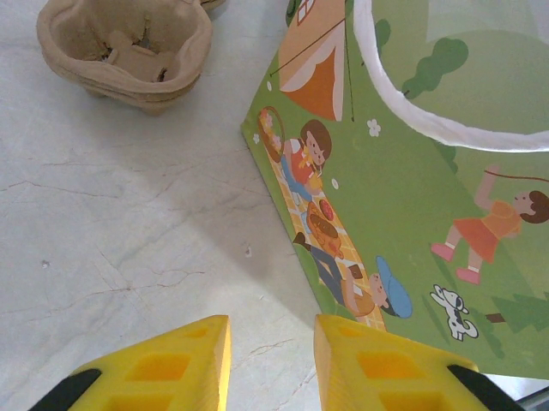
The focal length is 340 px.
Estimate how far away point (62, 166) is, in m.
0.241
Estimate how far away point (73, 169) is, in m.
0.243
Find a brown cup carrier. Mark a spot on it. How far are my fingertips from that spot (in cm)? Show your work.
Where the fingertips would meet: at (272, 333), depth ≈ 9.3 cm
Brown cup carrier: at (134, 51), depth ≈ 27.6 cm
Ahead = object depth - fingertip depth = 27.6 - 9.3 = 18.3 cm
Right of the fingertips ≈ -11.2 cm
Down from the fingertips ≈ -16.3 cm
Straight-line distance = √(ahead² + right² + down²) = √(18.3² + (-11.2)² + (-16.3)²) = 26.9 cm
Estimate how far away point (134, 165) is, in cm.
25.8
